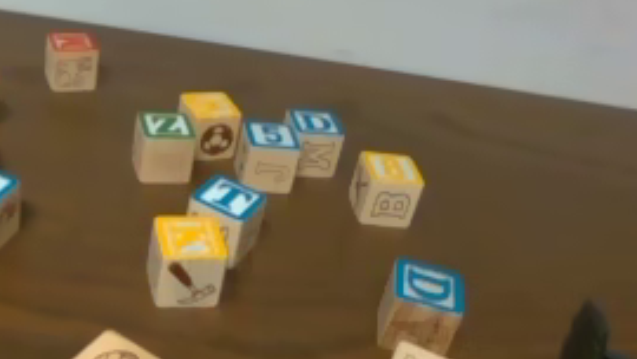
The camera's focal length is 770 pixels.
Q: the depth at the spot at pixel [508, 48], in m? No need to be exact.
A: About 0.64 metres
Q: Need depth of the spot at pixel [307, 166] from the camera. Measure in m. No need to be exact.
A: About 0.47 metres
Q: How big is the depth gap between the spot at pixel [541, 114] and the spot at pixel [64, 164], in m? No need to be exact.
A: About 0.21 metres
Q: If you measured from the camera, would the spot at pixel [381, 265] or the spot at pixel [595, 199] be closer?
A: The spot at pixel [381, 265]
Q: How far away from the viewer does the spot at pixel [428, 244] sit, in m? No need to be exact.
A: About 0.44 metres
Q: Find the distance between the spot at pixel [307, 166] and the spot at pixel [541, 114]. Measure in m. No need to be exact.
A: About 0.24 metres
